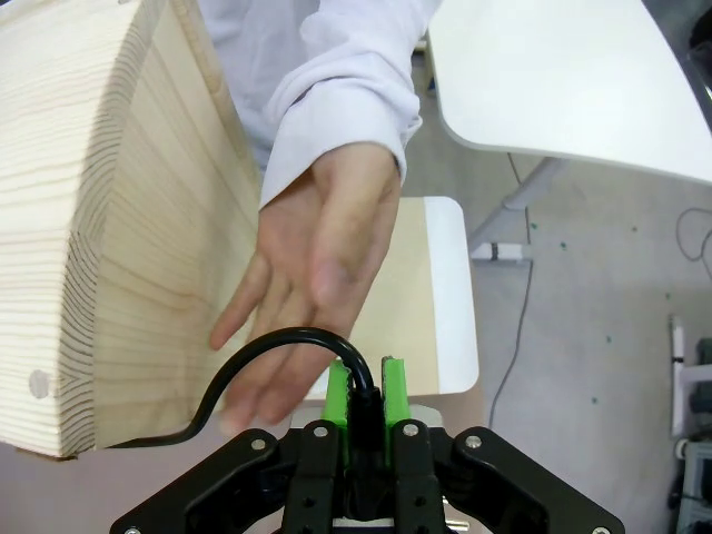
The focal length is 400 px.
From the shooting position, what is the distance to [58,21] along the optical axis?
10.9 cm

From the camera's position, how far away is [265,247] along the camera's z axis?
0.244 meters

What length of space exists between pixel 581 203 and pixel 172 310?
1.684 m

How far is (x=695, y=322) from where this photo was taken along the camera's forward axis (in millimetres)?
1380

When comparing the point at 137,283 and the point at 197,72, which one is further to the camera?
the point at 197,72

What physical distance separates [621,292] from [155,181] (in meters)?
1.707

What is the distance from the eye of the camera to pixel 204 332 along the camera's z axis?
0.217m

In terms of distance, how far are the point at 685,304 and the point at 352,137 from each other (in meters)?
1.927

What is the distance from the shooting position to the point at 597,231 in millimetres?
1449

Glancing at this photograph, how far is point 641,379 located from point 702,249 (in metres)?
0.804

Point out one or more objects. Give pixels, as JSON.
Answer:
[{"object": "cable", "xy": [259, 344]}]

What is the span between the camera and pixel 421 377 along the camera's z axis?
371mm

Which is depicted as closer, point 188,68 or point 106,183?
point 106,183

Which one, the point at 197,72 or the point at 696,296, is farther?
the point at 696,296

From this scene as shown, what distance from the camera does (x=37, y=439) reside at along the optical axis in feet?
0.258

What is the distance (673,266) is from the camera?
56.53 inches

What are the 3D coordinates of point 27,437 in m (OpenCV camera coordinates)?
(-0.092, 0.045, 0.079)

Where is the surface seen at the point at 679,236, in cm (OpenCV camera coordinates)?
(153.5, -19.2, 147.3)
